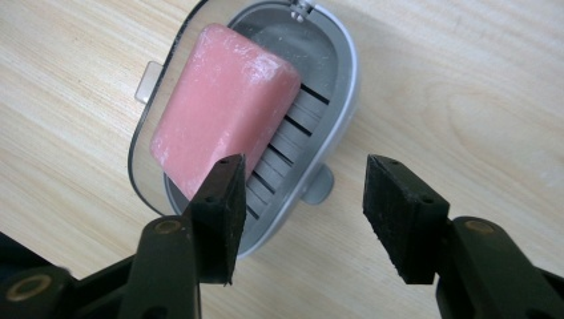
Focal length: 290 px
camera distance: the grey slotted soap dish at x=333, y=73 less than the spot at pixel x=379, y=95?
A. Yes B. No
-> A. Yes
farther from camera: the spot at pixel x=168, y=65 or the spot at pixel x=409, y=261?
A. the spot at pixel x=409, y=261 B. the spot at pixel x=168, y=65
-> B. the spot at pixel x=168, y=65
Which has more distance from the camera: the spot at pixel x=59, y=258 or the spot at pixel x=181, y=51?
A. the spot at pixel x=181, y=51 B. the spot at pixel x=59, y=258
-> B. the spot at pixel x=59, y=258
What's the spatial distance between the spot at pixel x=379, y=95 and the grey slotted soap dish at x=333, y=73?
A. 7.1 centimetres B. 16.0 centimetres C. 4.8 centimetres D. 10.7 centimetres
-> C. 4.8 centimetres
The spot at pixel x=510, y=108: less than 11 centimetres from camera?
A. No B. Yes
-> A. No
What distance is the spot at pixel x=458, y=202 from the camera at?
A. 17.3 centimetres B. 11.3 centimetres C. 26.4 centimetres D. 40.5 centimetres
-> A. 17.3 centimetres
